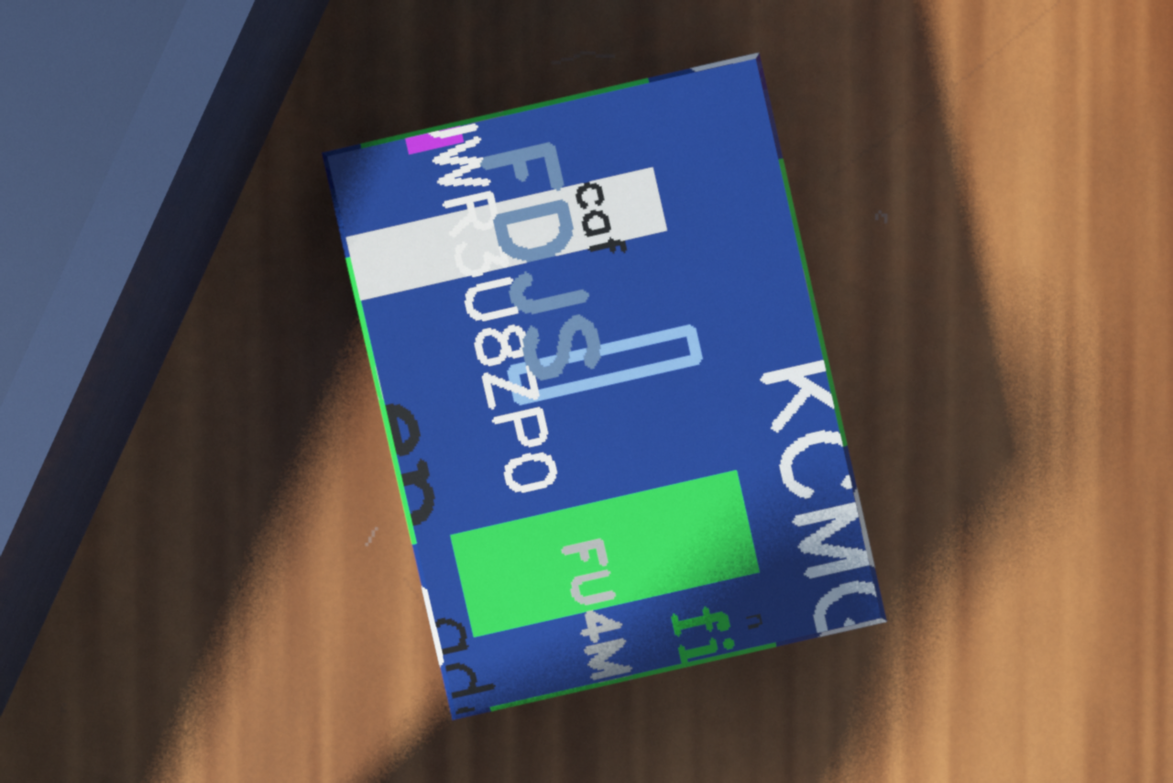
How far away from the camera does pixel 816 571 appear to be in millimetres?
440

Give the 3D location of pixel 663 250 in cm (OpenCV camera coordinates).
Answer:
(1.2, -2.1, 43.8)

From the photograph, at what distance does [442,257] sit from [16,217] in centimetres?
7.4

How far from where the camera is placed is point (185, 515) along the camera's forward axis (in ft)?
1.533

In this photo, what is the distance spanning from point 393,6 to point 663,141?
5.5cm

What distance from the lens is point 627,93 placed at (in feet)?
1.435

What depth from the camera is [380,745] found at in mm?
469

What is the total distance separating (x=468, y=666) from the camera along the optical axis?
0.441 metres

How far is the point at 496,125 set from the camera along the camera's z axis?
438mm

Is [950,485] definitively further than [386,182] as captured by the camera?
Yes

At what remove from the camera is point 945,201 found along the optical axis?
18.31 inches

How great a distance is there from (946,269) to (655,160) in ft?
0.187

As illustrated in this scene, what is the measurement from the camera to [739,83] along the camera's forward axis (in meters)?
0.437

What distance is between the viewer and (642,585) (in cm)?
44.0

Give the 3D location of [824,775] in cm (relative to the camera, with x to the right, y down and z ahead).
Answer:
(3.9, 6.2, 46.9)

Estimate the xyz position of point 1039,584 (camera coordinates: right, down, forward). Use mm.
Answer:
(73, 31, 467)

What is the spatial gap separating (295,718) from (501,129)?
104mm

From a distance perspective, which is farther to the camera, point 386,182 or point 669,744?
point 669,744

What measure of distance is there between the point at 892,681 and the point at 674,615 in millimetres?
47

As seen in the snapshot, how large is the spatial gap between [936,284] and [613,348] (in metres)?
0.060

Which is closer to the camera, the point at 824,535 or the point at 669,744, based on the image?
the point at 824,535
